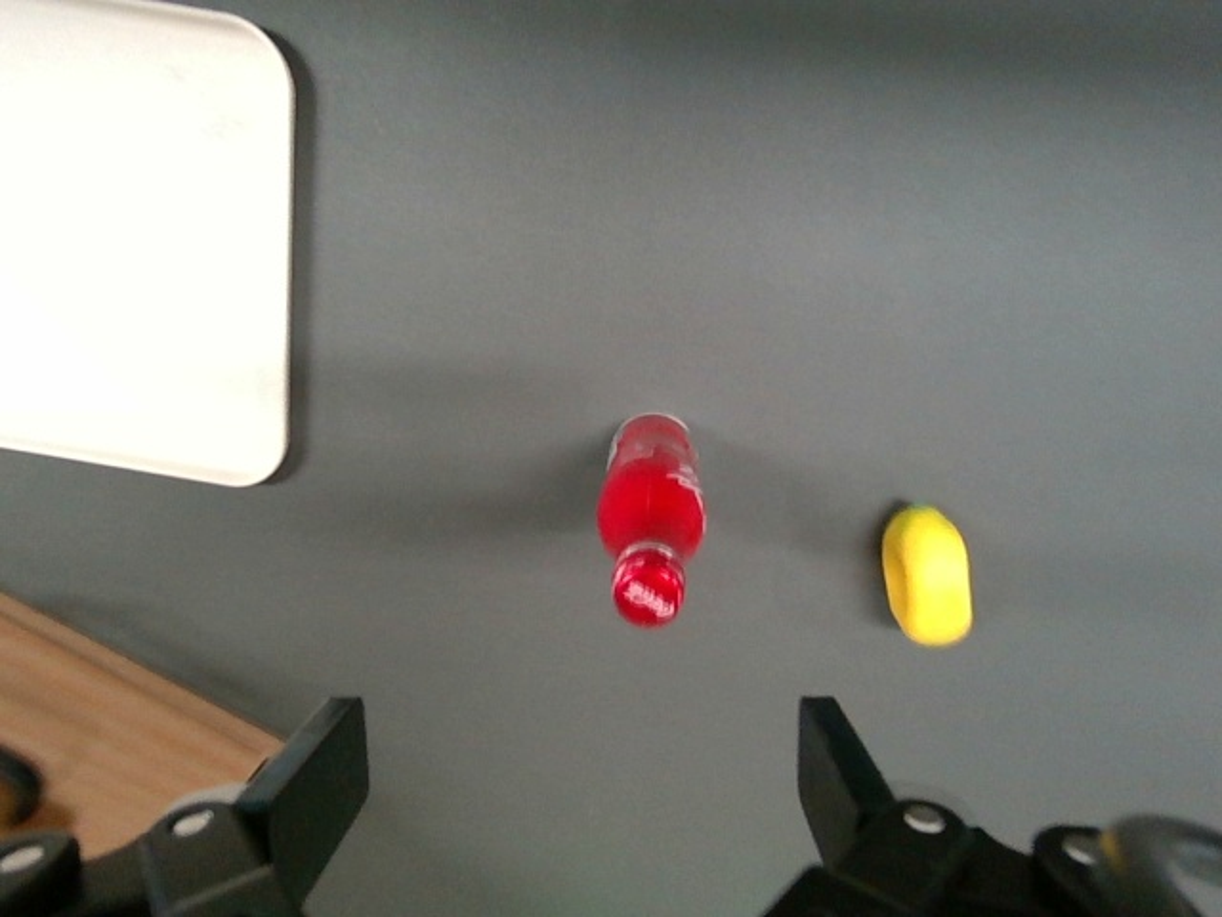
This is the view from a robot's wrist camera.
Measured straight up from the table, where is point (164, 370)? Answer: 0.0 inches
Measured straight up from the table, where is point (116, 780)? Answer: 3.2 inches
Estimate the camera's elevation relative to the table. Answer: 16.9 inches
